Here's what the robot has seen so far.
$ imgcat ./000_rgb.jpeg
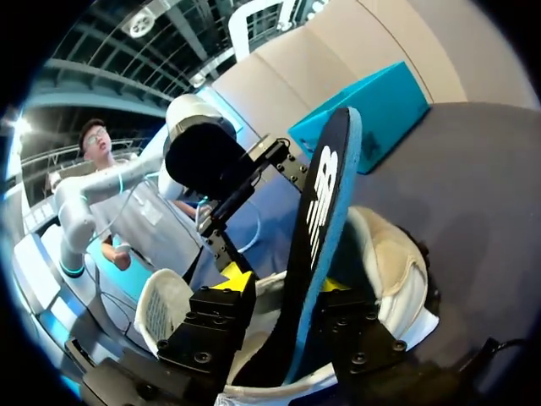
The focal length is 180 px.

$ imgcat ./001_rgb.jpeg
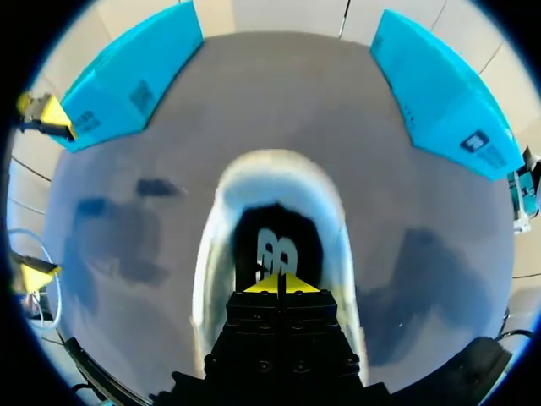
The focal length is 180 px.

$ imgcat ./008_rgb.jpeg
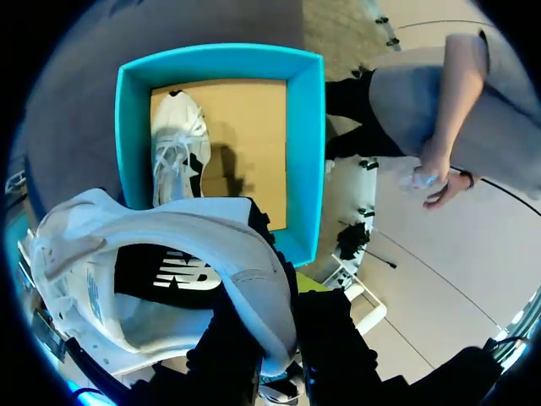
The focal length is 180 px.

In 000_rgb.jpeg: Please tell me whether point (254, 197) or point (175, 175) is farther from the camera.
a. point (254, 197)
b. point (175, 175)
a
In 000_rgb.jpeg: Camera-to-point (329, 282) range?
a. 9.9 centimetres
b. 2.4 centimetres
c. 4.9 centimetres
a
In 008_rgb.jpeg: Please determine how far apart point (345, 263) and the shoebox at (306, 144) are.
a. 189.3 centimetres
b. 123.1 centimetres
a
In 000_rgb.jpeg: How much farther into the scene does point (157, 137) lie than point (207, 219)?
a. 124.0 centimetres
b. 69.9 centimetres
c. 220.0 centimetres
a
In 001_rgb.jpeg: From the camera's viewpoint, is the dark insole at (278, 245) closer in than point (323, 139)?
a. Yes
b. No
a
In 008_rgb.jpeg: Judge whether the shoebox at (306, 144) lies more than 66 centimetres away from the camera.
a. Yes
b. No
b
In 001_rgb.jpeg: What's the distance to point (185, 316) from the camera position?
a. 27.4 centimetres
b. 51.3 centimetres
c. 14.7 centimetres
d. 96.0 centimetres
c
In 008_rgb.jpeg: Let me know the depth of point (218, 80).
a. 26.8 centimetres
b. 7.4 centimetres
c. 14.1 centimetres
a
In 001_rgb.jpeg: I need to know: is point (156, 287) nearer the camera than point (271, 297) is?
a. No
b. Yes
a
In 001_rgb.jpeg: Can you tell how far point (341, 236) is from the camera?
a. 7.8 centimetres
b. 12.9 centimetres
a
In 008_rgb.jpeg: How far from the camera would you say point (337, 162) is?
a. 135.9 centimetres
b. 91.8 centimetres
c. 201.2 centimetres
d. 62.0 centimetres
a
